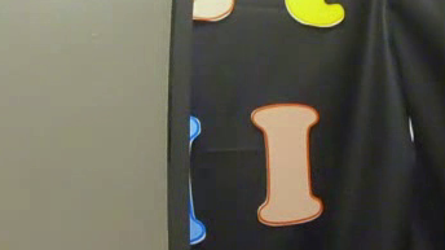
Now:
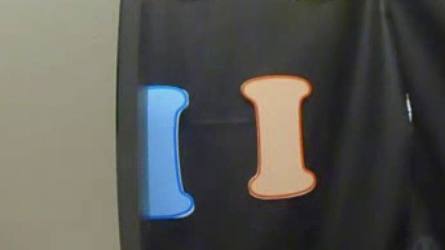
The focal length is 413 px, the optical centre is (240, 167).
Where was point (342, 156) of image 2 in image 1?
[347, 183]
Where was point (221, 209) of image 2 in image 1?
[230, 236]
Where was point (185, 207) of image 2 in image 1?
[198, 235]
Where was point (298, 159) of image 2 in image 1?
[305, 187]
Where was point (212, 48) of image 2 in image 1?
[221, 76]
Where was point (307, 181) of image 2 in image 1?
[314, 208]
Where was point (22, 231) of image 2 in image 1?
out of view
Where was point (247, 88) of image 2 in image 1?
[257, 116]
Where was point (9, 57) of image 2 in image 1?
[64, 92]
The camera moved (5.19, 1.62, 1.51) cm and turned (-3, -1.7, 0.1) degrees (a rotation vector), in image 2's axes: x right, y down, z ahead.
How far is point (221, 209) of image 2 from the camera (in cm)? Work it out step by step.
Match in image 1: (230, 236)
Lens distortion: too large to triangulate
Depth ≈ 94.9 cm
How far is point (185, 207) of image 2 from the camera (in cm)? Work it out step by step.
Match in image 1: (198, 235)
Lens distortion: too large to triangulate
Depth ≈ 90.7 cm
